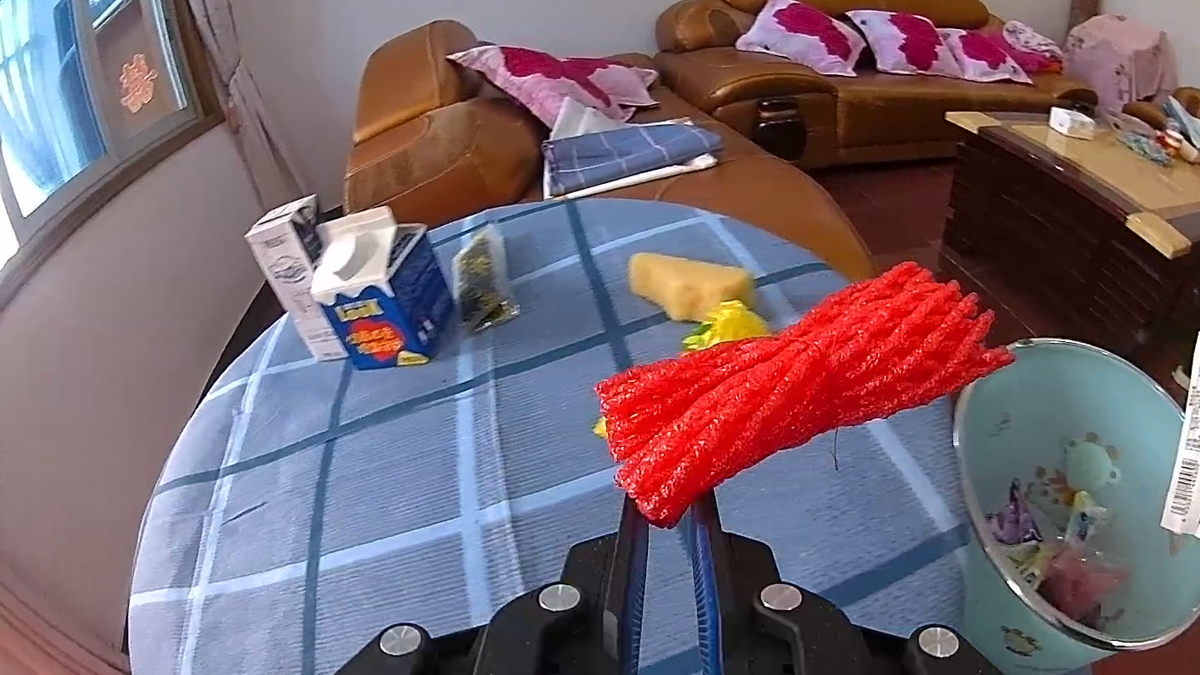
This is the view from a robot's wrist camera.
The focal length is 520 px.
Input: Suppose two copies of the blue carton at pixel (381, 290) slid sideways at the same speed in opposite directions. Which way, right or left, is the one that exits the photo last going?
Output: Right.
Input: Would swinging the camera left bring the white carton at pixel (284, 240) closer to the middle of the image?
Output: Yes.
